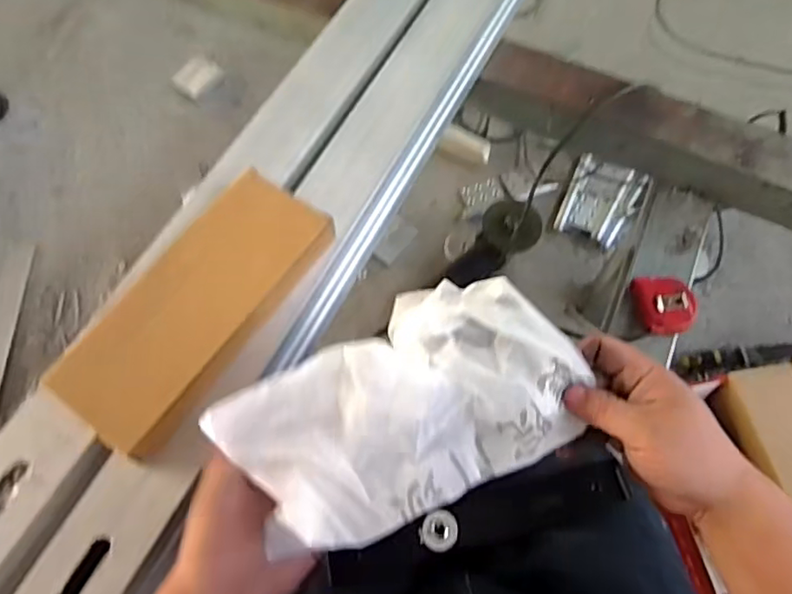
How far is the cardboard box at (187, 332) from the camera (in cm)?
50.9
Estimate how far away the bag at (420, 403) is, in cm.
38.8
